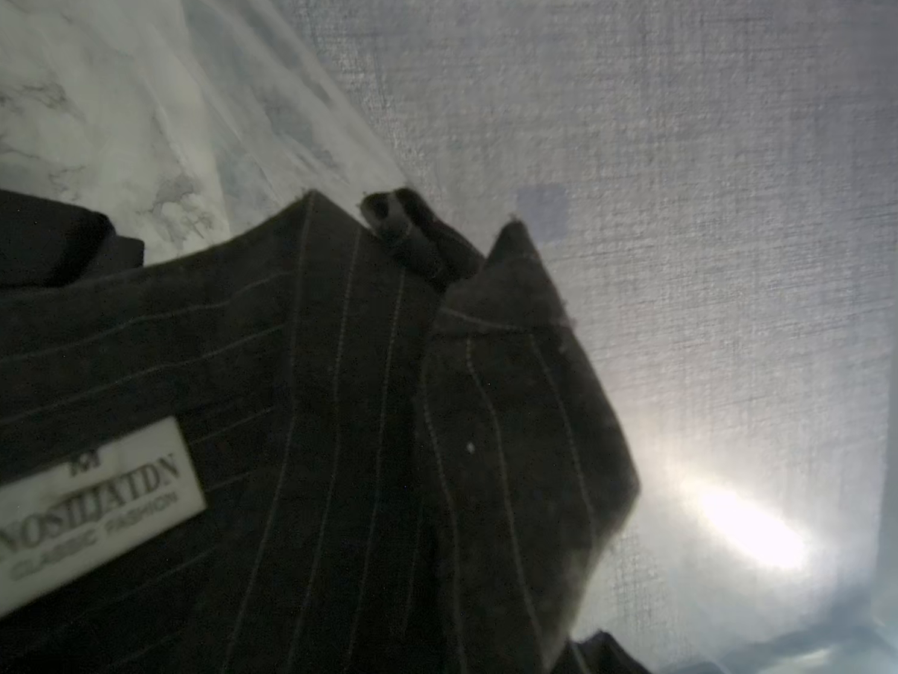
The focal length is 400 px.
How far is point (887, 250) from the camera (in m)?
0.618
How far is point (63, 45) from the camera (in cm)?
20.1
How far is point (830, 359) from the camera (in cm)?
63.3
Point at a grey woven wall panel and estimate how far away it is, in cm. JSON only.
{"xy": [701, 200], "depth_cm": 55.5}
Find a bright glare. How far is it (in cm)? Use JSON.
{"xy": [745, 525], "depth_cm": 65.3}
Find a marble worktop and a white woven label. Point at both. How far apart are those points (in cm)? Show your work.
Marble worktop: pixel (13, 74), depth ~ 17.2 cm
White woven label: pixel (80, 514), depth ~ 6.9 cm
Offset across the image ~ 18.3 cm
Depth offset = 17.2 - 6.9 = 10.3 cm
Distance = sqrt(offset across the image**2 + depth offset**2) = sqrt(18.3**2 + 10.3**2) = 21.0 cm
